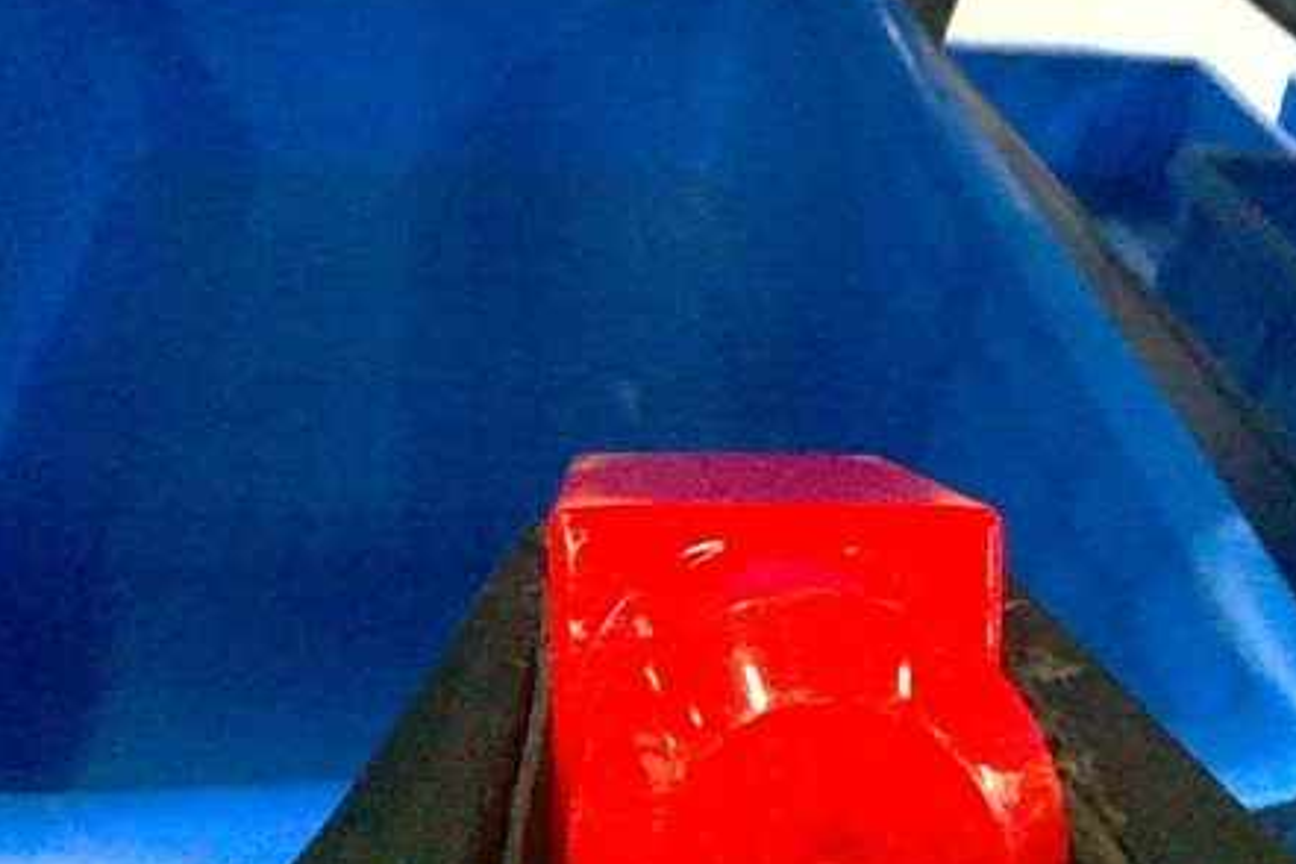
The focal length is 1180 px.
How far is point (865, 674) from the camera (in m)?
0.065
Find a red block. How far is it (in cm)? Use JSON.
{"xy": [803, 759], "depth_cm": 6.4}
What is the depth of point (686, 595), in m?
0.074
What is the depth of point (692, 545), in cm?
7.7
